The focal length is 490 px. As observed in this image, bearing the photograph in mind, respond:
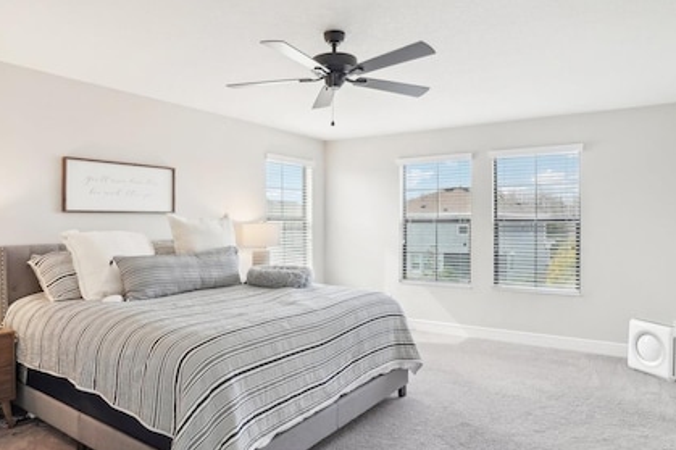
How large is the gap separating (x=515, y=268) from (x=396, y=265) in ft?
4.77

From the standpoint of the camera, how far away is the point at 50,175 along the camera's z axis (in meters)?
3.77

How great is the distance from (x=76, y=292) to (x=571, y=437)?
341 cm

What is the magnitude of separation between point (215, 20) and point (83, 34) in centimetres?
89

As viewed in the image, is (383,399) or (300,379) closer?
(300,379)

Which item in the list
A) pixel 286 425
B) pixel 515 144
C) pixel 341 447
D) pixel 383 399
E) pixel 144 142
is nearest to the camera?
pixel 286 425

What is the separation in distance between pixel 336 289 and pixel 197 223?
4.60 ft

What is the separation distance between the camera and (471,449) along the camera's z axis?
2849 millimetres

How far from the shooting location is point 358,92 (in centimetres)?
428

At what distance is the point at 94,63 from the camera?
3.51 metres

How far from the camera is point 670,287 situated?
15.4 ft

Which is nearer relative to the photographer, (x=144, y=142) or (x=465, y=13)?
(x=465, y=13)

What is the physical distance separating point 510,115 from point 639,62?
1.65 metres

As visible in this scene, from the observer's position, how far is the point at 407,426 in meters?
3.15

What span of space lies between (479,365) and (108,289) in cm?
325

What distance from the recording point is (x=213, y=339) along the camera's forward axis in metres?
2.28

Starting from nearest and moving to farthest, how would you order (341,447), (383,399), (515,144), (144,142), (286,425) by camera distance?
(286,425)
(341,447)
(383,399)
(144,142)
(515,144)

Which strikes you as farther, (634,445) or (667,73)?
(667,73)

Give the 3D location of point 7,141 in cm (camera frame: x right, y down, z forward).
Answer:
(-241, -61, 351)

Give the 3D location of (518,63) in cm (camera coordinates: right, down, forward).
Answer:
(128, -114, 354)

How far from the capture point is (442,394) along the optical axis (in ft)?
12.3

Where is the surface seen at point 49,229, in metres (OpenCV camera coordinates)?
(-2.26, 0.04, 3.76)

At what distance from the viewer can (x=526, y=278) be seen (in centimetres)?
538
